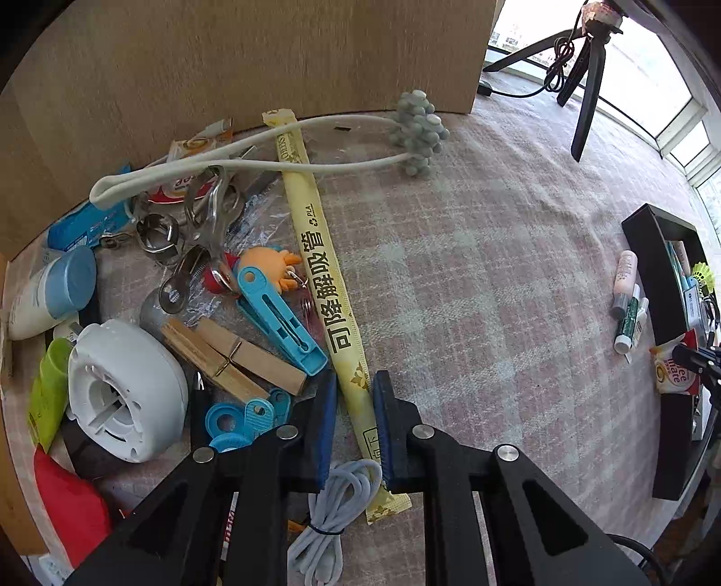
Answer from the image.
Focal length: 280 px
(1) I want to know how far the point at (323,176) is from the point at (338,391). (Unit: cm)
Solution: ~12.5 cm
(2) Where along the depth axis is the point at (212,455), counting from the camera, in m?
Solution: ~0.063 m
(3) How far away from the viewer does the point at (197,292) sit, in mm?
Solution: ~125 mm
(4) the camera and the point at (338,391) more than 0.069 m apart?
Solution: yep
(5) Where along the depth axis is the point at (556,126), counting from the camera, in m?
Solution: ~0.215 m
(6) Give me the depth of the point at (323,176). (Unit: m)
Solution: ~0.158 m
